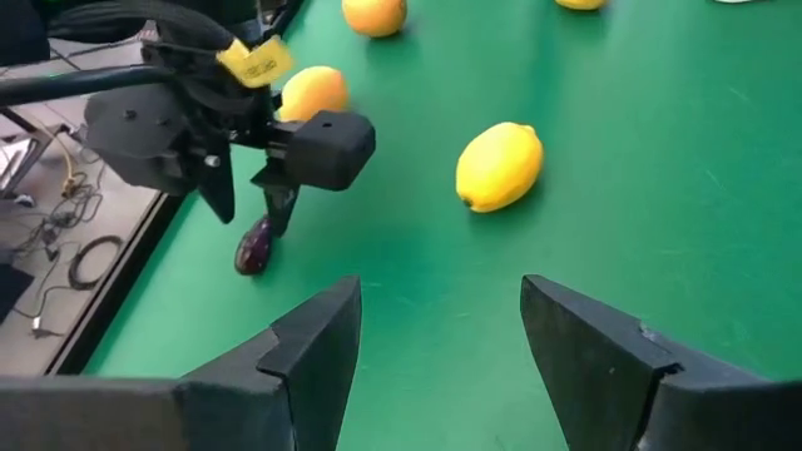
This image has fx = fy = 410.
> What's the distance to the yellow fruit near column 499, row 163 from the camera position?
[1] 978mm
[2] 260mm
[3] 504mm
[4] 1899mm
2
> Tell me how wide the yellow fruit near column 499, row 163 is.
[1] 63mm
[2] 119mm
1
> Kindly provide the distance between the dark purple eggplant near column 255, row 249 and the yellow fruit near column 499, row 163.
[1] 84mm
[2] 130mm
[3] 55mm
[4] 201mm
4
